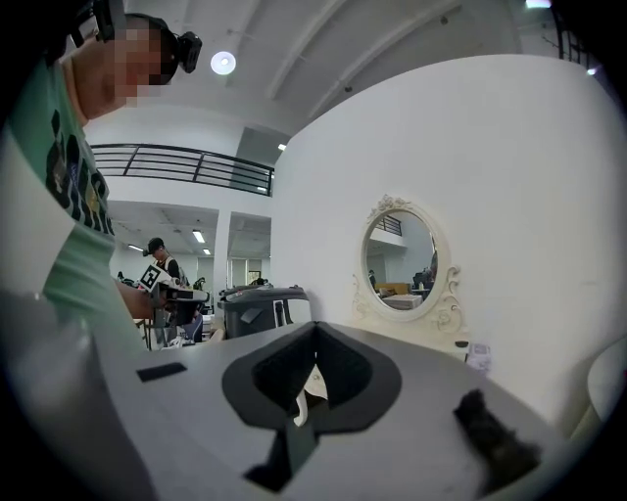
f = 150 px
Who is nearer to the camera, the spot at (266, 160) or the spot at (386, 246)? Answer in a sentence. Measured from the camera, the closer of the spot at (266, 160) and the spot at (386, 246) is the spot at (386, 246).
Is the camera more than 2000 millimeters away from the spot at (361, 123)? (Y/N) N
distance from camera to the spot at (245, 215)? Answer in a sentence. The spot at (245, 215) appears at a camera distance of 2733 millimeters.
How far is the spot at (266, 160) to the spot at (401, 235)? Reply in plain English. Straight-line distance, the spot at (266, 160) to the spot at (401, 235): 4541 millimeters.
